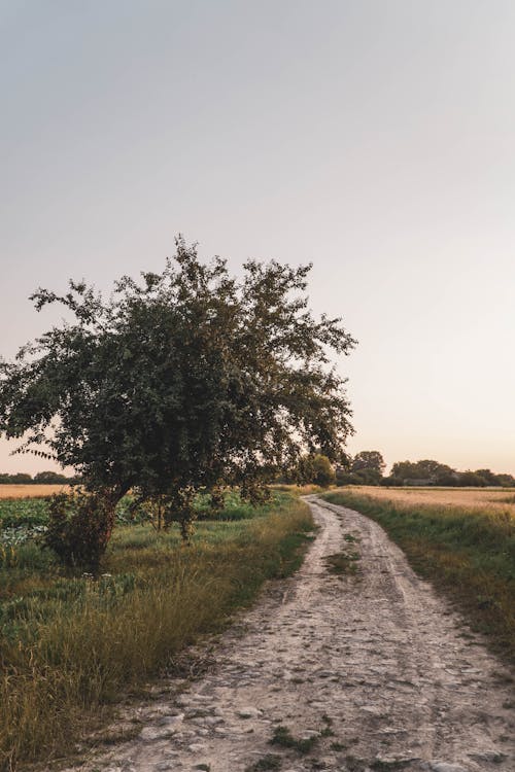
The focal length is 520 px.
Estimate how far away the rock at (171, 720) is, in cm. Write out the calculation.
Opposite edges: (160, 722), (183, 718)
True size ≈ 29.0 cm
Size in pixels = sqrt((183 - 160)^2 + (722 - 718)^2) = 23 px
Distance from the camera = focal length * true size / size in pixels = 520 * 29.0 / 23 = 655.7 cm
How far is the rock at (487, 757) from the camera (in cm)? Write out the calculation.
Opposite edges: (467, 755), (507, 759)
True size ≈ 40.9 cm
Size in pixels = sqrt((507 - 467)^2 + (759 - 755)^2) = 40 px
Distance from the camera = focal length * true size / size in pixels = 520 * 40.9 / 40 = 531.7 cm
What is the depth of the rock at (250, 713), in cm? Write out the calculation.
Opposite edges: (237, 715), (260, 711)
True size ≈ 29.3 cm
Size in pixels = sqrt((260 - 237)^2 + (715 - 711)^2) = 23 px
Distance from the camera = focal length * true size / size in pixels = 520 * 29.3 / 23 = 662.4 cm
